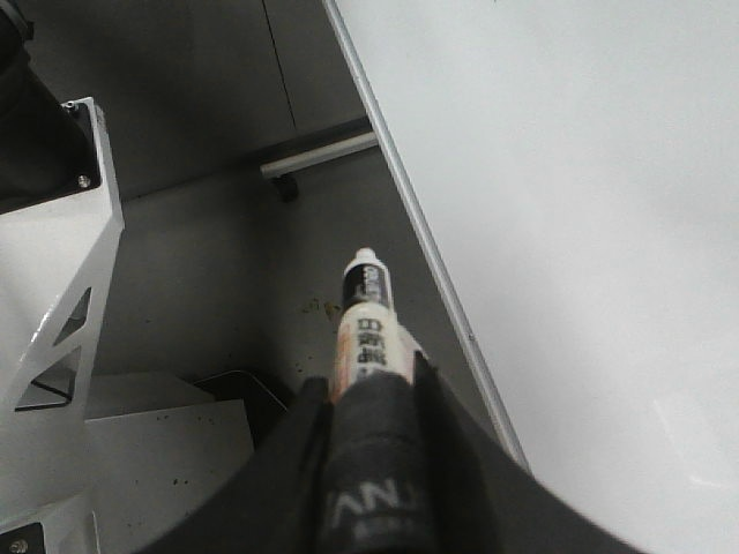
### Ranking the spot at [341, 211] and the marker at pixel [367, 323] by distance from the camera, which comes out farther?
The spot at [341, 211].

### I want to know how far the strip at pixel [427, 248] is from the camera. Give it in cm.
49.5 centimeters.

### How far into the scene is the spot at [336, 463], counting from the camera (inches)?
3.2 inches.

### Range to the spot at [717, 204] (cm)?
30.5 centimeters.

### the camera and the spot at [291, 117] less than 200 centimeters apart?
Yep.

